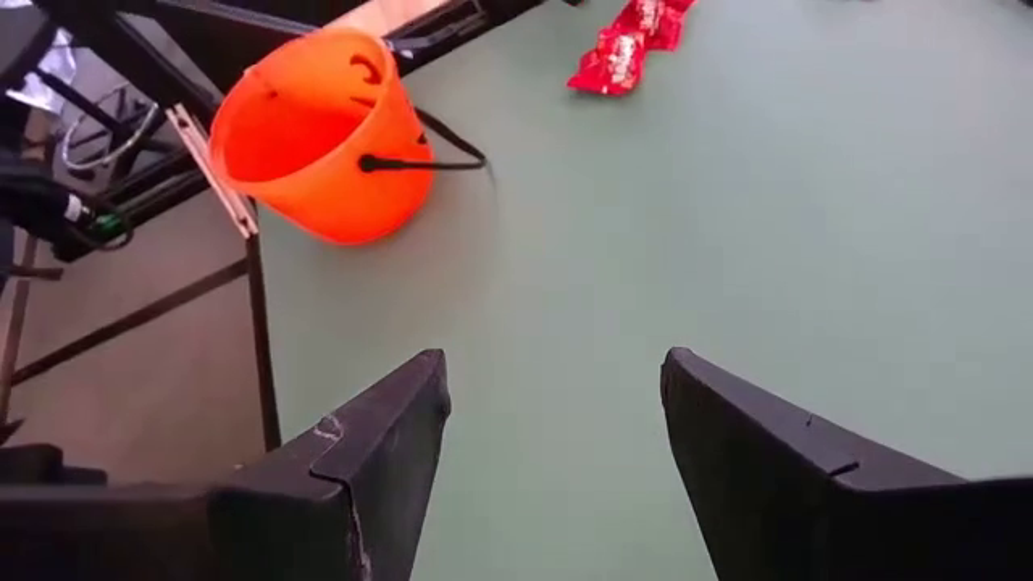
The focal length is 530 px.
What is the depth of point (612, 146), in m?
0.495
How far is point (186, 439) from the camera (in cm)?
156.6
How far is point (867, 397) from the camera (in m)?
0.345
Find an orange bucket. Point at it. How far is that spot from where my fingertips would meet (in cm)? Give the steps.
Where the fingertips would meet: pixel (565, 380), depth ~ 10.9 cm
Orange bucket: pixel (317, 115), depth ~ 53.5 cm
Ahead = object depth - fingertip depth = 53.5 - 10.9 = 42.6 cm
Right of the fingertips ~ -21.3 cm
Down from the fingertips ~ -19.9 cm
Total distance = sqrt(ahead**2 + right**2 + down**2) = sqrt(42.6**2 + (-21.3)**2 + (-19.9)**2) = 51.6 cm
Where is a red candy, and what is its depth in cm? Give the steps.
Location: (607, 75)
Opposite edges: (584, 55), (641, 67)
Span in the image = sqrt((641 - 584)**2 + (67 - 55)**2) = 58 px
Actual span ~ 5.7 cm
Depth = focal length * actual span / span in the image = 530 * 5.7 / 58 = 52.1 cm
